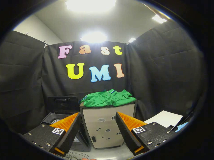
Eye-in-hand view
Prompt: Please verify whether the lens is less than 28 cm from the beige box-shaped cabinet seen at (106,126).
a. No
b. Yes
Response: a. No

Prompt: Taking 120 cm as the threshold, is the dark washing machine seen at (59,115) beyond it from the camera?
a. Yes
b. No
Response: b. No

Prompt: Tell me if the surface at (107,56) is beyond 200 cm from the camera.
a. No
b. Yes
Response: a. No

